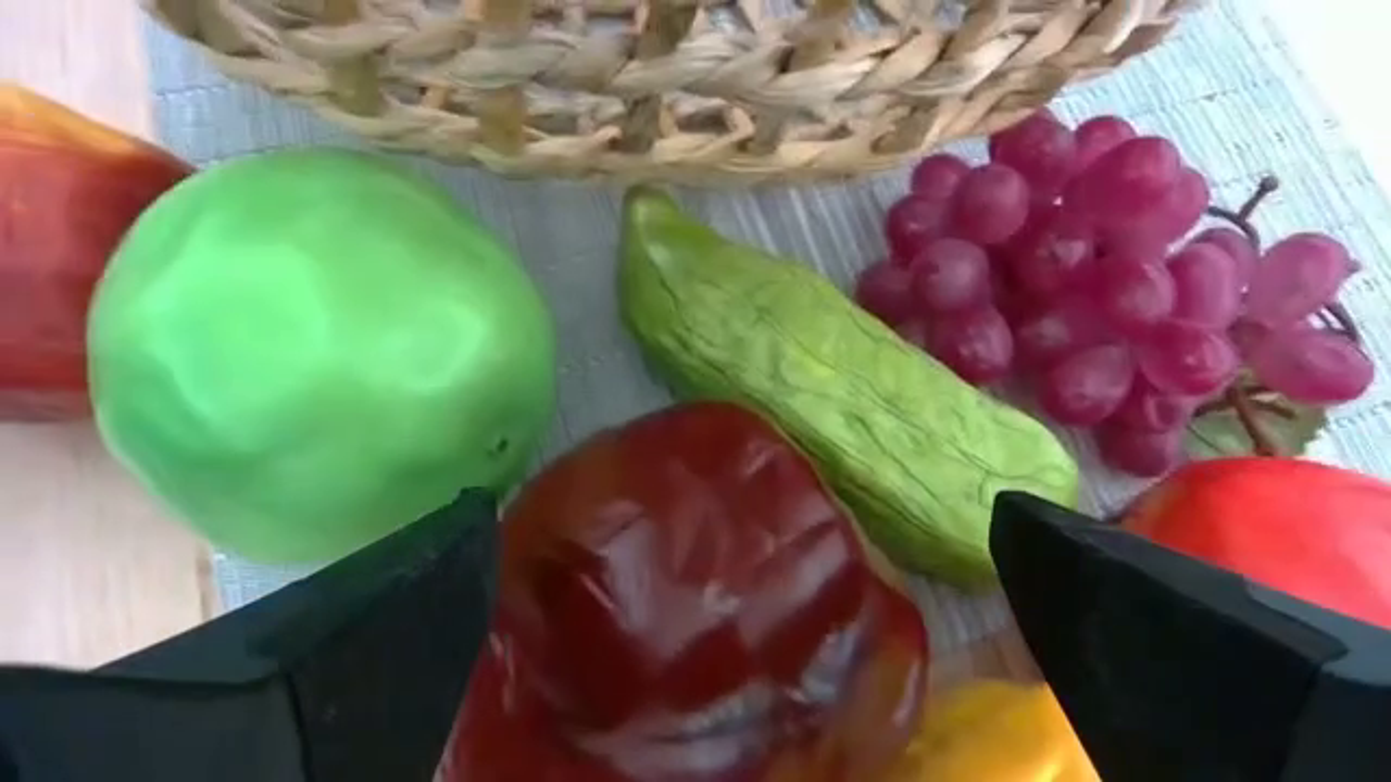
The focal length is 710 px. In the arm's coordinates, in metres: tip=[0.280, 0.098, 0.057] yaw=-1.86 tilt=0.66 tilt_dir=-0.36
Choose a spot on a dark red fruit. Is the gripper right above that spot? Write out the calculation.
Dark red fruit: at (685, 568)
Where the gripper would land: (755, 517)
Gap right in the image ≈ -0.011 m
Gap up in the image ≈ -0.008 m
Image right, in the arm's axes = (cos(yaw), sin(yaw)) = (cos(-1.86), sin(-1.86)) = (-0.285, -0.958)
Image up, in the arm's axes = (-sin(yaw), cos(yaw)) = (0.958, -0.285)
Move = gap right * image right + gap up * image up = -0.011 * (-0.285, -0.958) + (-0.008) * (0.958, -0.285) = (-0.005, 0.013) m
Target = tip + move = (0.280, 0.098) + (-0.005, 0.013) = (0.275, 0.111) m
Distance to move = sqrt((-0.005)^2 + 0.013^2) = 0.014 m
Lined up (within 0.02 m)? 0.014 < 0.02, so yes
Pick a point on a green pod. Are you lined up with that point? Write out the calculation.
Green pod: at (837, 381)
Where the gripper would land: (755, 517)
Gap right in the image ≈ 0.024 m
Gap up in the image ≈ 0.033 m
Image right, in the arm's axes = (cos(yaw), sin(yaw)) = (cos(-1.86), sin(-1.86)) = (-0.285, -0.958)
Image up, in the arm's axes = (-sin(yaw), cos(yaw)) = (0.958, -0.285)
Move = gap right * image right + gap up * image up = 0.024 * (-0.285, -0.958) + 0.033 * (0.958, -0.285) = (0.025, -0.032) m
Target = tip + move = (0.280, 0.098) + (0.025, -0.032) = (0.305, 0.066) m
Distance to move = sqrt(0.025^2 + (-0.032)^2) = 0.041 m
Lined up (within 0.02 m)? 0.041 >= 0.02, so no
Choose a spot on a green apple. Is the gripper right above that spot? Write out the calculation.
Green apple: at (316, 346)
Where the gripper would land: (755, 517)
Gap right in the image ≈ -0.068 m
Gap up in the image ≈ 0.025 m
Image right, in the arm's axes = (cos(yaw), sin(yaw)) = (cos(-1.86), sin(-1.86)) = (-0.285, -0.958)
Image up, in the arm's axes = (-sin(yaw), cos(yaw)) = (0.958, -0.285)
Move = gap right * image right + gap up * image up = -0.068 * (-0.285, -0.958) + 0.025 * (0.958, -0.285) = (0.043, 0.058) m
Target = tip + move = (0.280, 0.098) + (0.043, 0.058) = (0.323, 0.156) m
Distance to move = sqrt(0.043^2 + 0.058^2) = 0.072 m
Lined up (within 0.02 m)? 0.072 >= 0.02, so no
